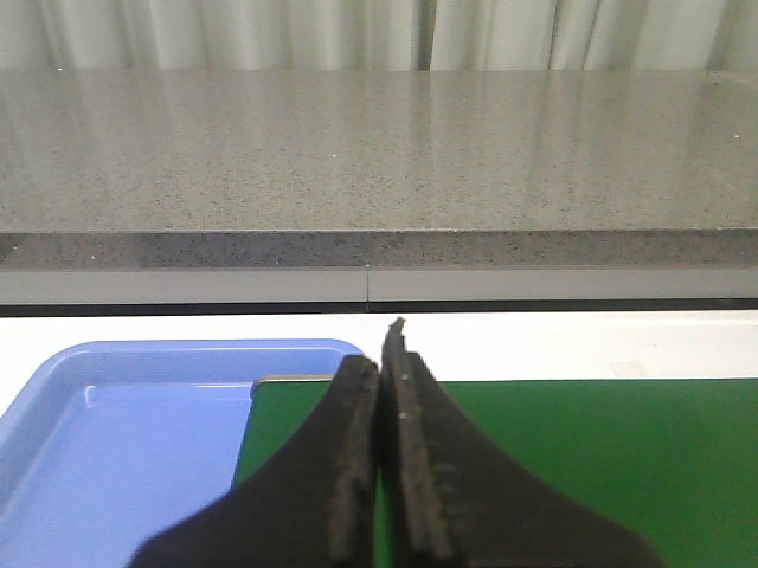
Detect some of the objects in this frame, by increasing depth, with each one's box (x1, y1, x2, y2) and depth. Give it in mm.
green board: [235, 379, 758, 568], 337 mm
blue plastic tray: [0, 340, 360, 568], 431 mm

